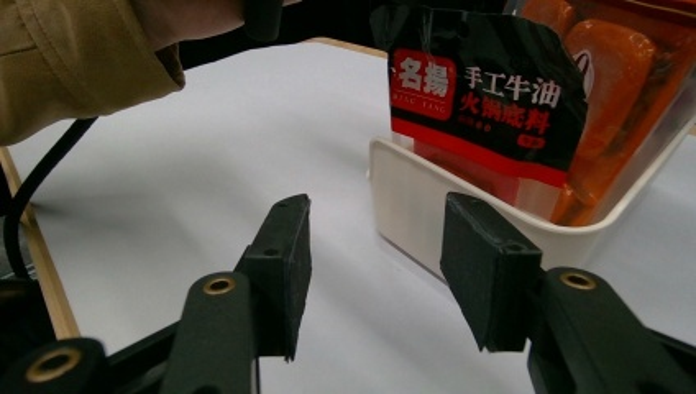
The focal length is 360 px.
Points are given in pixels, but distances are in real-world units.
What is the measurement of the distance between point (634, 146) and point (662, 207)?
169 millimetres

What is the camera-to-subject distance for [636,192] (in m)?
0.161

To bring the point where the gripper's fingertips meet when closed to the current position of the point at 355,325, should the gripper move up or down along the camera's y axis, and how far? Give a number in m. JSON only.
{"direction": "down", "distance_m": 0.072}

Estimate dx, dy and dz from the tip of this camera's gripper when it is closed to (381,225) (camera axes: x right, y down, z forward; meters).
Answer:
(0.016, 0.014, 0.144)

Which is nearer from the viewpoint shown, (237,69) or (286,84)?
(286,84)

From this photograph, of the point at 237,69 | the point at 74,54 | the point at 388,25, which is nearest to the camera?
the point at 388,25

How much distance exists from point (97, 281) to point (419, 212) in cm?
23.4

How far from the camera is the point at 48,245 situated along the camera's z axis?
29.1 centimetres

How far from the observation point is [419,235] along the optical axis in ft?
0.735

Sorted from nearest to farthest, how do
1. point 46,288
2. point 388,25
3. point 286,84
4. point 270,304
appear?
point 270,304, point 388,25, point 46,288, point 286,84

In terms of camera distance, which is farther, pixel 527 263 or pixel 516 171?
pixel 516 171

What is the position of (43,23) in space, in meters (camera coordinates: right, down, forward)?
(-0.186, -0.106, 0.218)

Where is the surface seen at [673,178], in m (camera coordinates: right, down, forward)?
(0.289, -0.017, 0.314)

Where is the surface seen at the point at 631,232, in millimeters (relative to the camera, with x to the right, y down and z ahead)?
(214, 27, 267)

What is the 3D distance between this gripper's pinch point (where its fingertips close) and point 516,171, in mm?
94

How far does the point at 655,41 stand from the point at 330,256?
212mm

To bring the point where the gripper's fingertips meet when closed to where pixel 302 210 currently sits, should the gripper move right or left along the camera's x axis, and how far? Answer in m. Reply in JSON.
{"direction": "left", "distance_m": 0.020}

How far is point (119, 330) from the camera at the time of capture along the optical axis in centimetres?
22.4

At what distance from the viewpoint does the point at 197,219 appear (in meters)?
0.305

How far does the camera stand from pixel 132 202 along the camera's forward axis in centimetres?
32.8

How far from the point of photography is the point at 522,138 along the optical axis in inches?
6.32

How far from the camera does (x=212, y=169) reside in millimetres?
362

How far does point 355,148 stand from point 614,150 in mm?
239

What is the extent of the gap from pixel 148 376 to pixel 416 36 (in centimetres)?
17.8

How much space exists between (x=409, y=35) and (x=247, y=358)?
17.6cm

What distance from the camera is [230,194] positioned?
0.328 meters
